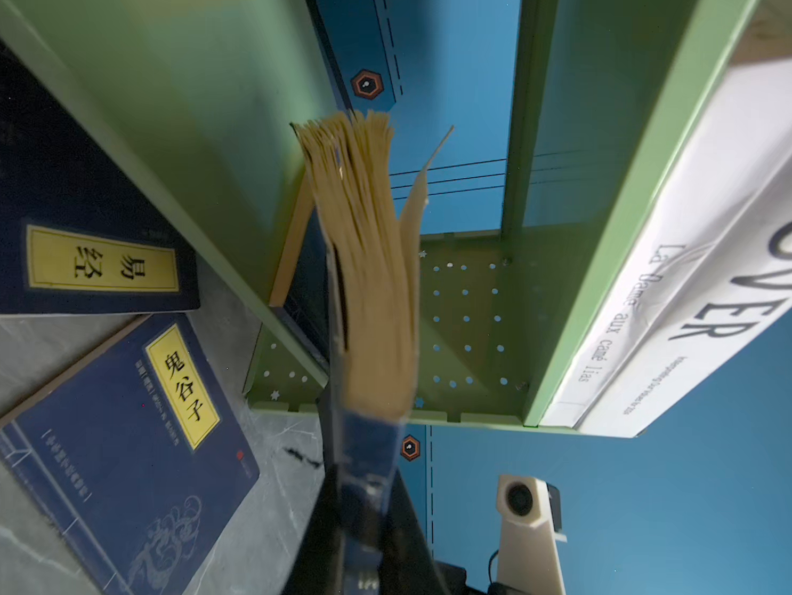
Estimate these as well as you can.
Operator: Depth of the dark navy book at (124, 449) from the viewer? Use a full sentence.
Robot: The depth of the dark navy book at (124, 449) is 232 mm.
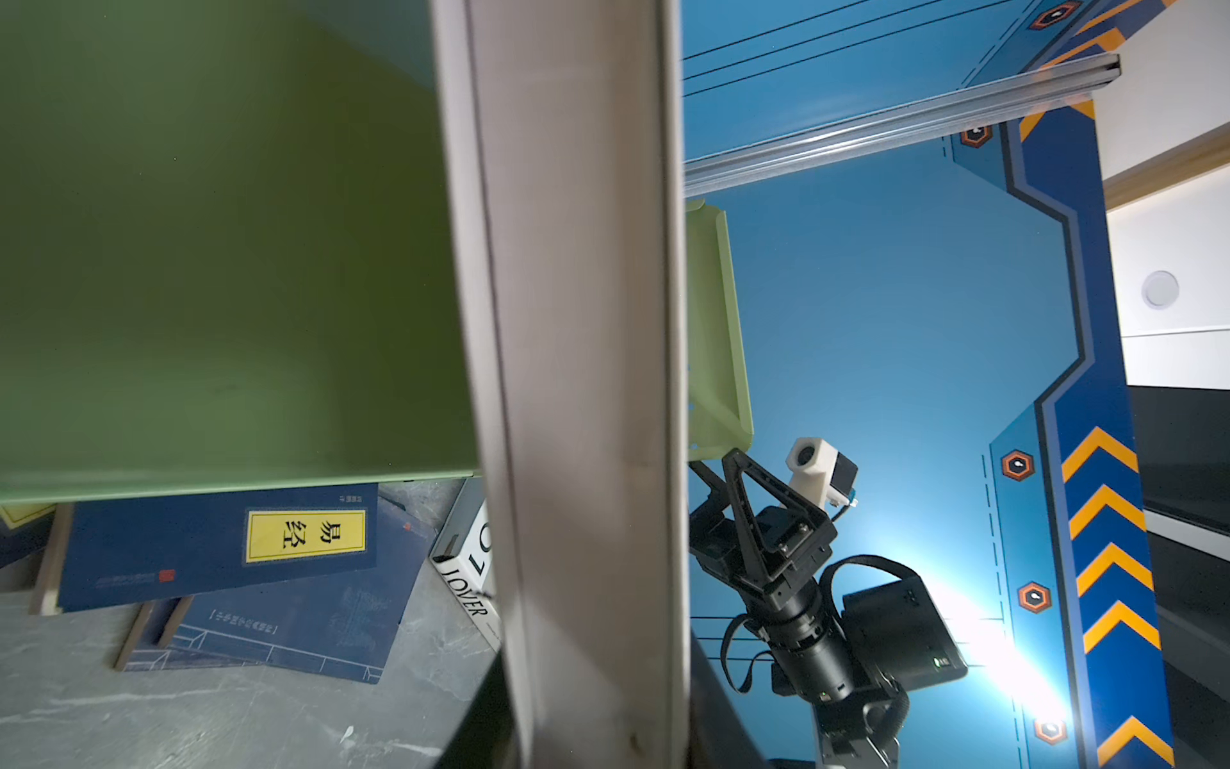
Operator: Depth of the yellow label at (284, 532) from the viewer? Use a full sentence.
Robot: The depth of the yellow label at (284, 532) is 303 mm.
